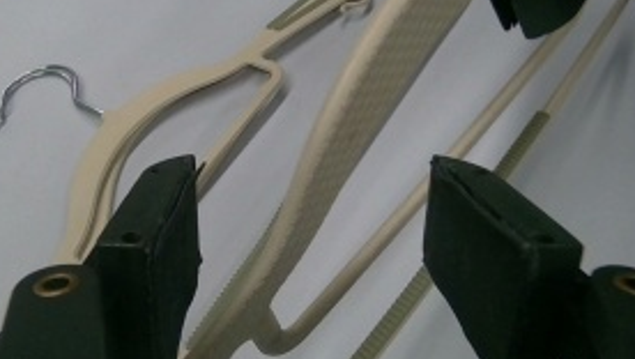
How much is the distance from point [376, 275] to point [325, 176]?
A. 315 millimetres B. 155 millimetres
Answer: B.
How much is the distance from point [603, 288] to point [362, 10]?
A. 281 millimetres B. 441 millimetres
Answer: A.
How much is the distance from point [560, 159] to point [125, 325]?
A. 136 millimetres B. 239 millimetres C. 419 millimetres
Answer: B.
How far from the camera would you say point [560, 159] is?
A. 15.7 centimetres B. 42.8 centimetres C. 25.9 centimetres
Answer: C.
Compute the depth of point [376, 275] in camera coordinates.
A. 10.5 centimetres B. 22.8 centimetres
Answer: B.
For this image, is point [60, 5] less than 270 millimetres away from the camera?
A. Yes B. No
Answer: B.
